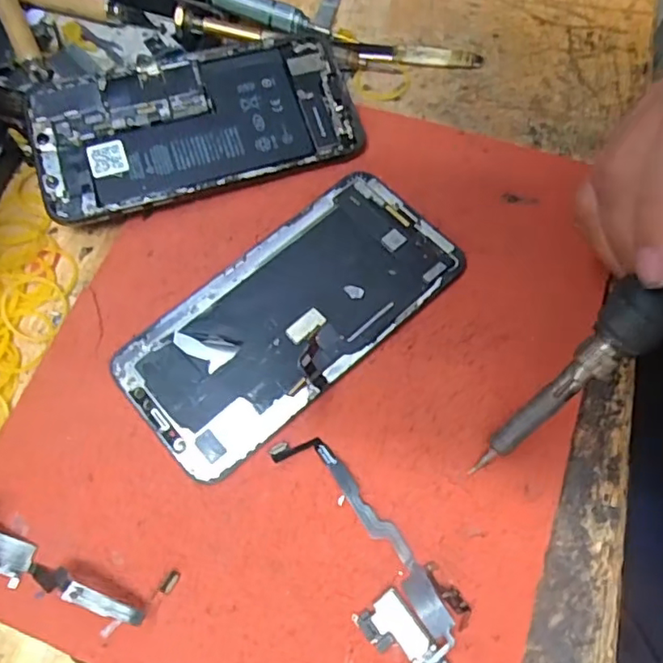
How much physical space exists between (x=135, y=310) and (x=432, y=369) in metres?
0.124

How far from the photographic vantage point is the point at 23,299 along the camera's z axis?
247 millimetres

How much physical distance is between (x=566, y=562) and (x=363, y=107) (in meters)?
0.216

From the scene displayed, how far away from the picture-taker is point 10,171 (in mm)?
277

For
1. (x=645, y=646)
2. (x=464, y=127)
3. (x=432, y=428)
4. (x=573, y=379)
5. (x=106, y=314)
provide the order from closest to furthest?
1. (x=573, y=379)
2. (x=432, y=428)
3. (x=106, y=314)
4. (x=464, y=127)
5. (x=645, y=646)

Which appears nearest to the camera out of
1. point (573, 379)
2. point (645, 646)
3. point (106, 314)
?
point (573, 379)

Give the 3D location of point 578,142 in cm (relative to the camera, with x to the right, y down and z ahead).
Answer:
(11.6, -8.9, 27.5)

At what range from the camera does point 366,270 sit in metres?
0.244

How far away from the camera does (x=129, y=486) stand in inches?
8.45

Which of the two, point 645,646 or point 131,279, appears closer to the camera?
point 131,279

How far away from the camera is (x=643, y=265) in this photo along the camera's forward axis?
17.0 cm

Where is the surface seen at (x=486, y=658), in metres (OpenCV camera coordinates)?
(0.050, 0.106, 0.190)

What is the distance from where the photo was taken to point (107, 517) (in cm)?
21.1

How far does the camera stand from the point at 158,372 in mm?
229

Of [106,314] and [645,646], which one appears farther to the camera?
[645,646]

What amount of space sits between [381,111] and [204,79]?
84mm

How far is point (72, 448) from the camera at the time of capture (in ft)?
0.723

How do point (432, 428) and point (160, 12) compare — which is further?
point (160, 12)

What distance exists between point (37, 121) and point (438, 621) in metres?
0.254

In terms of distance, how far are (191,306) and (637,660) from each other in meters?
0.309

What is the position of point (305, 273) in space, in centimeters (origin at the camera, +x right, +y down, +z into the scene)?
(-1.1, -2.4, 24.5)

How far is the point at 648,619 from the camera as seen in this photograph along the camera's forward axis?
1.090 ft

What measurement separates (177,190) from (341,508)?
0.149m
